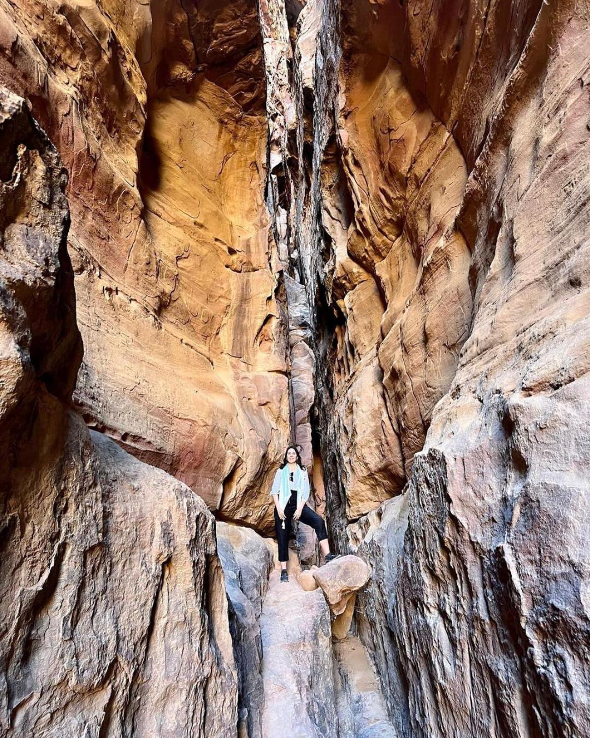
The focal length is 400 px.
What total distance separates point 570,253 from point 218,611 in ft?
11.1

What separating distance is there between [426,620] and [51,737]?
102 inches

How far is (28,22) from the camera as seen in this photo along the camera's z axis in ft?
14.1

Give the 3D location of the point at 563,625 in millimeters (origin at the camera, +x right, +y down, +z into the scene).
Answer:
(1127, 1077, 1661)

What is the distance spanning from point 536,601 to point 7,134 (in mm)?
3014

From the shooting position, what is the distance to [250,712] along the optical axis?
3.32m

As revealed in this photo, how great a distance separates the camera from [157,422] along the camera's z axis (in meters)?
5.10

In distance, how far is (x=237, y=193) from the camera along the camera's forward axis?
9.02 m

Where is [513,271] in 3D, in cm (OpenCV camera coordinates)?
(167, -74, 301)

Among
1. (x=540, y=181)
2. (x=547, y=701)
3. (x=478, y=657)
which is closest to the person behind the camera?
(x=547, y=701)

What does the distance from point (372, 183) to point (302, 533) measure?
827 cm

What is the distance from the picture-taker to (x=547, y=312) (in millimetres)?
2521

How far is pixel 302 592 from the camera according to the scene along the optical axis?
529 cm

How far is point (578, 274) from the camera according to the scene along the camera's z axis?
234 centimetres

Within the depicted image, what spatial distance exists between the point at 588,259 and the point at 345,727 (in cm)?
486

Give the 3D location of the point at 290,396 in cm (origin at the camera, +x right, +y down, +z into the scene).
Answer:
(-13, 89, 1280)

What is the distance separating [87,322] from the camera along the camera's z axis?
180 inches

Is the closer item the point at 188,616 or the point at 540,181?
the point at 188,616

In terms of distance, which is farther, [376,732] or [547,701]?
[376,732]

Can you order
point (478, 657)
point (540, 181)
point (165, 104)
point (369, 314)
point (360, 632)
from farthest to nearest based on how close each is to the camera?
1. point (369, 314)
2. point (165, 104)
3. point (360, 632)
4. point (540, 181)
5. point (478, 657)

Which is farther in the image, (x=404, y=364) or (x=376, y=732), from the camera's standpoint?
(x=404, y=364)

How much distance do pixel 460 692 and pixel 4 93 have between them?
400cm

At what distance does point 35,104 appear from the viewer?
4113 millimetres
